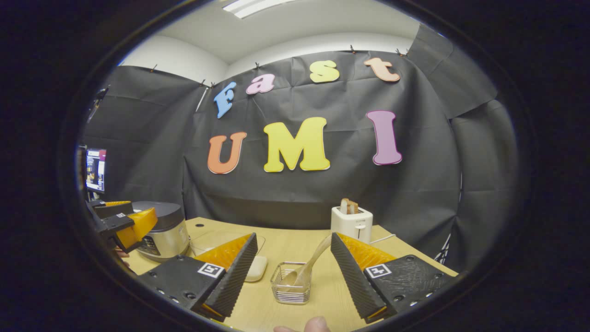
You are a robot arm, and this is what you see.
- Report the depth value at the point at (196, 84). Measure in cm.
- 101.3 centimeters.
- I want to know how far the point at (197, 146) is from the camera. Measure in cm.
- I'd say 102.1 centimeters.
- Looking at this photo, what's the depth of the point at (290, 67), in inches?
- It's roughly 31.9 inches from the lens.
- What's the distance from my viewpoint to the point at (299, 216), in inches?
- Its depth is about 28.8 inches.
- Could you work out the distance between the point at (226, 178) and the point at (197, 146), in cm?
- roughly 48.2 centimeters
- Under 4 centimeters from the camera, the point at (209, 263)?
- no
